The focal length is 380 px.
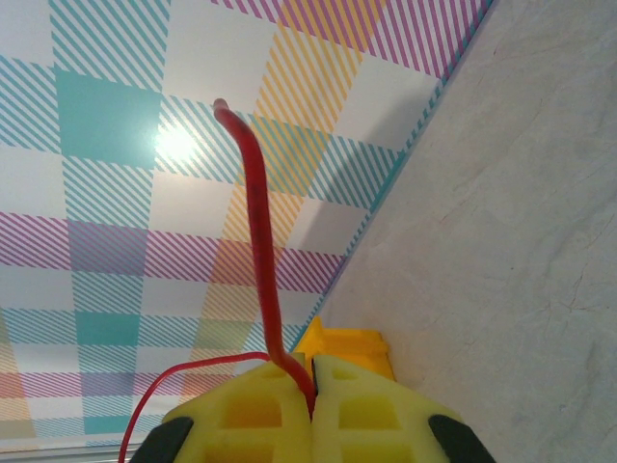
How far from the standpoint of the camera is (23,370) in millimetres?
616

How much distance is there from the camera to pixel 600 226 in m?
0.216

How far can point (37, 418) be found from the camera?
72.6cm

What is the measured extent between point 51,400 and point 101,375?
12.8 centimetres

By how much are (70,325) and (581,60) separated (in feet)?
2.165

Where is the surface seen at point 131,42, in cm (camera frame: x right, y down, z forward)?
(-14.8, -16.3, 32.2)

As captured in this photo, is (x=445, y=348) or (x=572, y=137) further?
(x=445, y=348)

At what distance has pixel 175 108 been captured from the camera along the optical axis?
0.365 metres

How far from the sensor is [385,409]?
0.229 feet

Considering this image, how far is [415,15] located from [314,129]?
0.140 m

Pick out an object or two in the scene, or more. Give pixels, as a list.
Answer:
- red cable (258, 260)

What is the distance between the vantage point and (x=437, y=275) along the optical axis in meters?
0.340

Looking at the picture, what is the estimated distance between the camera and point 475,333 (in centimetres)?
29.0

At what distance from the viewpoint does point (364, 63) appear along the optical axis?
0.364 meters

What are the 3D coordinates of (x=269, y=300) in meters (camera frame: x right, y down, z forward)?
(-0.006, 0.012, 0.069)

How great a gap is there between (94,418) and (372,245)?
0.695 metres

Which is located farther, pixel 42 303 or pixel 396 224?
pixel 42 303

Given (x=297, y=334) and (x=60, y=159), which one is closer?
(x=60, y=159)
